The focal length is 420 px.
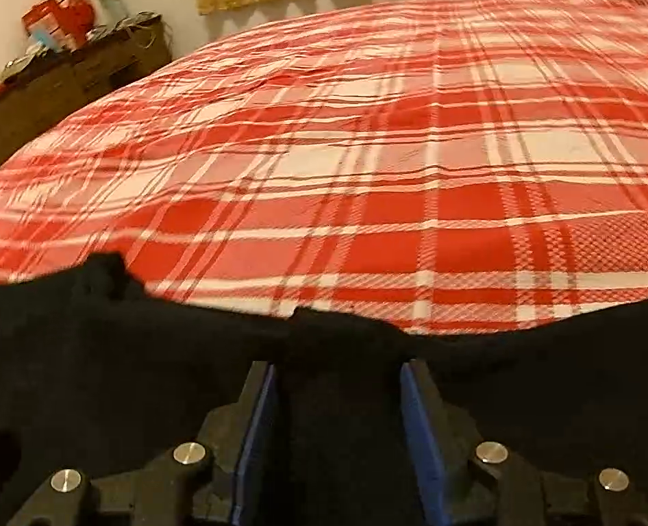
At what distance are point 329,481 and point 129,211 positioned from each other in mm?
244

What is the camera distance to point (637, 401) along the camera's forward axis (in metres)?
0.093

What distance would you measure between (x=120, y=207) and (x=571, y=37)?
580 mm

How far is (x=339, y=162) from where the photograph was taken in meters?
0.258

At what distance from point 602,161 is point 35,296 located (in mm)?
325

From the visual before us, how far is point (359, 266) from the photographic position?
17.3 centimetres

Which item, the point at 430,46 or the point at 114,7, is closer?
the point at 430,46

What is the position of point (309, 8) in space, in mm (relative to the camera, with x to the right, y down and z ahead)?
(-80, -1332, 1919)

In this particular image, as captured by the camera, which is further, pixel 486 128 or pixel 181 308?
pixel 486 128

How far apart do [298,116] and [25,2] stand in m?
2.530

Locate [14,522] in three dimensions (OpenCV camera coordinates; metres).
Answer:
(-0.057, 0.047, 0.050)

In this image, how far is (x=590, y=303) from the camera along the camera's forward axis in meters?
0.128

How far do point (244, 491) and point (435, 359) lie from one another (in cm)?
6.9

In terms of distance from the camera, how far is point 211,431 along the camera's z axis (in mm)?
85

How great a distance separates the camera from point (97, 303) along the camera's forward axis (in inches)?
6.31

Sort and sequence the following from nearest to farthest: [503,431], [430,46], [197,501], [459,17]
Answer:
[197,501]
[503,431]
[430,46]
[459,17]

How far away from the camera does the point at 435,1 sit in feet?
3.439

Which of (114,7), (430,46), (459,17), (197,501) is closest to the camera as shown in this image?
(197,501)

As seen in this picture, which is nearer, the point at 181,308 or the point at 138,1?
the point at 181,308

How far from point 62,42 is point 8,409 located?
2.327 metres

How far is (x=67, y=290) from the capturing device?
18.4cm

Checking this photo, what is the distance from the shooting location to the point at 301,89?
41.7 cm

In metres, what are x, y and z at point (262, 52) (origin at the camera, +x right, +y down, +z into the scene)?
(-0.117, -0.395, 0.715)
